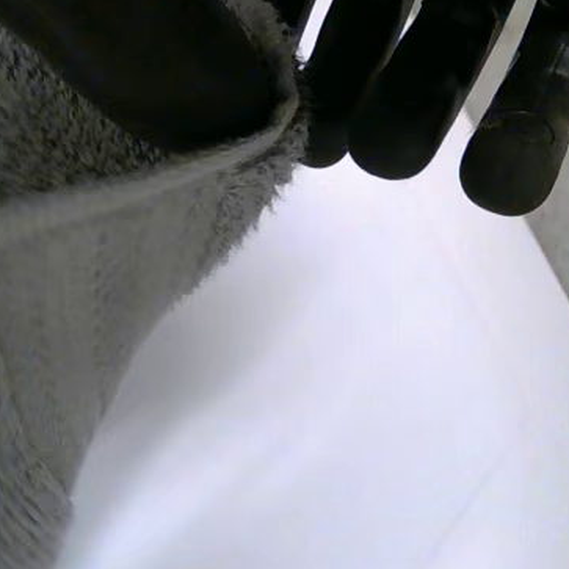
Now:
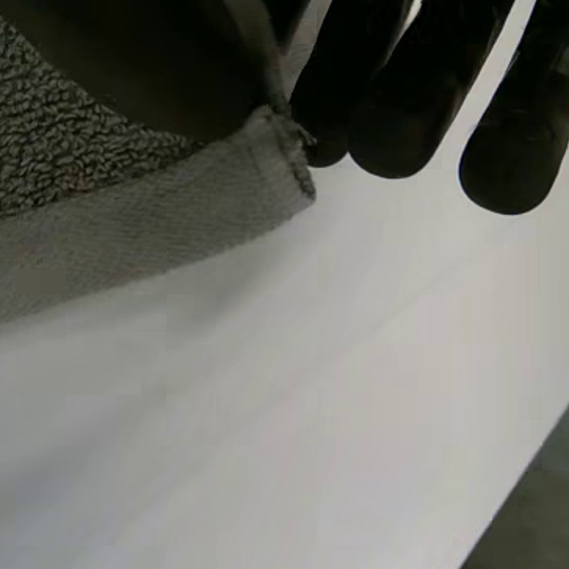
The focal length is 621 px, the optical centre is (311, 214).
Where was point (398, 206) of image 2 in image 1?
[364, 530]
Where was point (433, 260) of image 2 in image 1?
out of view
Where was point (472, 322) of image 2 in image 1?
out of view
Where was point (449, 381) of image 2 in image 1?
out of view
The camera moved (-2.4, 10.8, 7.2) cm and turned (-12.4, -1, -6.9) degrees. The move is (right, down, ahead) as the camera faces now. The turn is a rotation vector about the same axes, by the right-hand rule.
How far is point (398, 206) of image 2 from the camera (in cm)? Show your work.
Match in image 1: (364, 530)
Lens distortion: small
With the camera's turn undone = (364, 530) rotated by (12.4, 1, 6.9) degrees = (343, 380)
Disparity in y = 380 - 206 = 174 px
Pixels from centre = 380 - 214 = 166 px
Depth = (focal length * move down - pixels from centre * move ahead) / disparity = (621 * 10.8 - 166 * 7.2) / 174 = (6706.8 - 1195.2) / 174 = 5511.6 / 174 = 31.7 cm
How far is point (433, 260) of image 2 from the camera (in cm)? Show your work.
Match in image 1: out of view, so can't triangulate
Estimated depth ~ 32.5 cm
